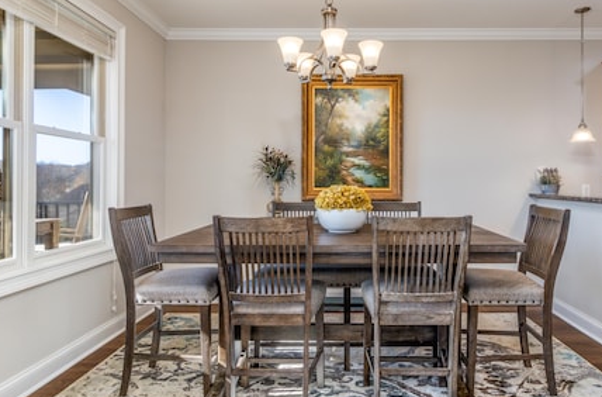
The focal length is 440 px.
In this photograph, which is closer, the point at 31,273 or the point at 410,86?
the point at 31,273

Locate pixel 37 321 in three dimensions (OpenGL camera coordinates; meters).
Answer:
(-1.51, -0.71, -2.72)

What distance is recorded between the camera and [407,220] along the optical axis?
75.4 inches

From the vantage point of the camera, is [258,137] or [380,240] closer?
[380,240]

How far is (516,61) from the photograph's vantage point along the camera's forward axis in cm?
416

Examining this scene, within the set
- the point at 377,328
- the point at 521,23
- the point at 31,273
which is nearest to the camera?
the point at 377,328

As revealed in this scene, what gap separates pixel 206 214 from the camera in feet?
14.8

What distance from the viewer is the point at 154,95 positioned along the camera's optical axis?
425 cm

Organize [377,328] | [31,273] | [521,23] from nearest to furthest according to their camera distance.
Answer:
[377,328]
[31,273]
[521,23]

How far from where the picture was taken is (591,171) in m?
4.11

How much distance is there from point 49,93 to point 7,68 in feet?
1.26

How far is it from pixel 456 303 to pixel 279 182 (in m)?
2.58

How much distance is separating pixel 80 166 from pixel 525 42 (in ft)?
13.4

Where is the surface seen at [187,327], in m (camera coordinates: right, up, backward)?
(-0.90, -1.04, -3.68)

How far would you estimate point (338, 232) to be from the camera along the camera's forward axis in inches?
104

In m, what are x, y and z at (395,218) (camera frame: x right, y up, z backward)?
(0.43, -0.09, -1.96)

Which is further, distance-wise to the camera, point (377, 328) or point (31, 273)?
point (31, 273)

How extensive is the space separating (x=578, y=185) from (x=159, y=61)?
4.26 m

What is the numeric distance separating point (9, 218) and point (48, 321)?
661 mm

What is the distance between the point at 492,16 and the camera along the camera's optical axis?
3.79m

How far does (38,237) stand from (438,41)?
12.1 ft

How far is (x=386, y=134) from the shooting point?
424 centimetres

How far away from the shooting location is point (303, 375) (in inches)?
80.2
